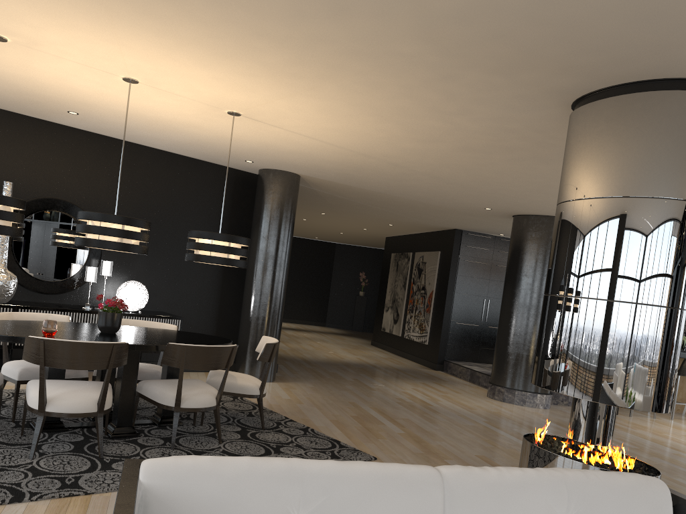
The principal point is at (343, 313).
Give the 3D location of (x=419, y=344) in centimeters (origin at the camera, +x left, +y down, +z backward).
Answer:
(-157, 64, -1221)

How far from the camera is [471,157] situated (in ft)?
18.4

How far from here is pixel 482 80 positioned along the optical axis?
3642mm

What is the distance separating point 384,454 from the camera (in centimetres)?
504

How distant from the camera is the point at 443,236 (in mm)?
11664

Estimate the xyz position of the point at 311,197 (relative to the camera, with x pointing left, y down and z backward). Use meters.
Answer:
(0.51, -1.89, -9.62)

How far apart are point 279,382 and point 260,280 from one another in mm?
1383

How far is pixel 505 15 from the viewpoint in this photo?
2789 millimetres

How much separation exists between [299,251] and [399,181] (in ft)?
38.4

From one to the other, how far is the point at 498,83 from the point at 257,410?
12.5ft

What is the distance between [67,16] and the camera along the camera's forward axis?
3477mm

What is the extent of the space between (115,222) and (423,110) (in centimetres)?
242

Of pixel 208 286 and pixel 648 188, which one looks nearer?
pixel 648 188

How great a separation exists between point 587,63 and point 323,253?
15903 mm

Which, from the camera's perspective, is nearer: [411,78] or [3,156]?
[411,78]

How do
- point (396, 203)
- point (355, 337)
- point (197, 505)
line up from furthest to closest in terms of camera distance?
point (355, 337)
point (396, 203)
point (197, 505)

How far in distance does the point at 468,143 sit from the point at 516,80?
1550mm

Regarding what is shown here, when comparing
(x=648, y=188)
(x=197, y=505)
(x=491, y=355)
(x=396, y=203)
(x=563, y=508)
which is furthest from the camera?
(x=491, y=355)

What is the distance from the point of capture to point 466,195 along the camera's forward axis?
7586 millimetres

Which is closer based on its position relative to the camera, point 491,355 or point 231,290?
point 231,290

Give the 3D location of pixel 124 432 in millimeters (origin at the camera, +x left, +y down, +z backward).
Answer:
(1663, 909, -4509)

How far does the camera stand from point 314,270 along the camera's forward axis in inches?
745

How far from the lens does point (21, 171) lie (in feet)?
20.6
